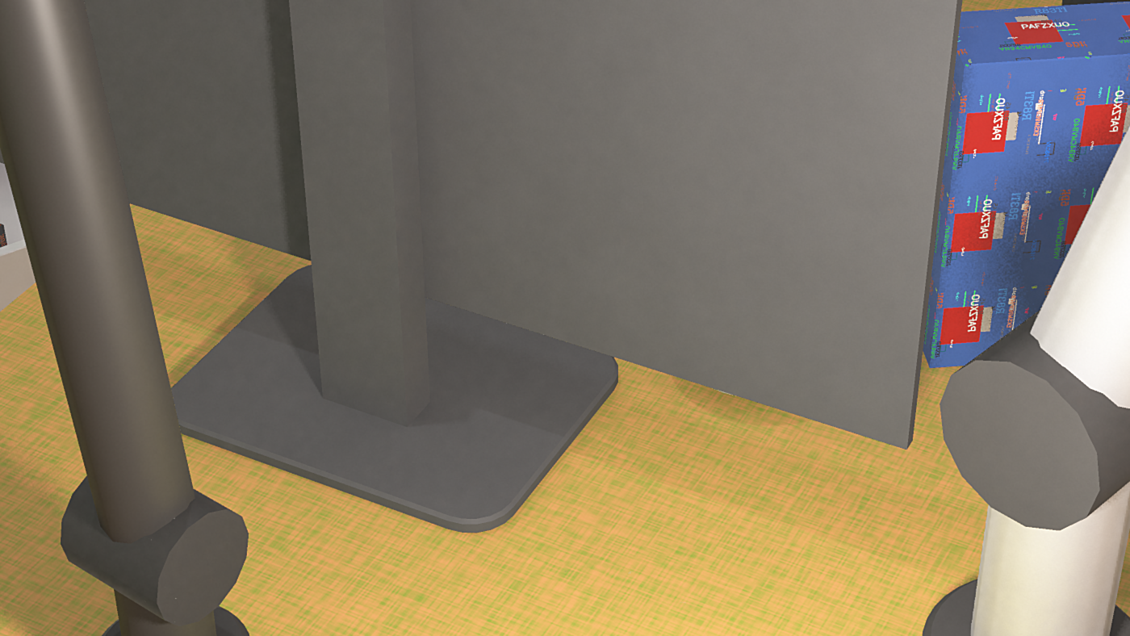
Checking: how far is the spot at pixel (x=195, y=603) from the monitor @ (x=539, y=213)?
[A] 10.7 inches
[B] 20.4 inches
[C] 39.1 inches
A

how far is it the spot at pixel (x=863, y=27) to the spot at pixel (x=282, y=506)
[A] 8.2 inches
[B] 16.7 inches
B

How far is it from the spot at pixel (x=769, y=566) over to the spot at pixel (x=609, y=147)?
[A] 4.3 inches
[B] 9.4 inches
B

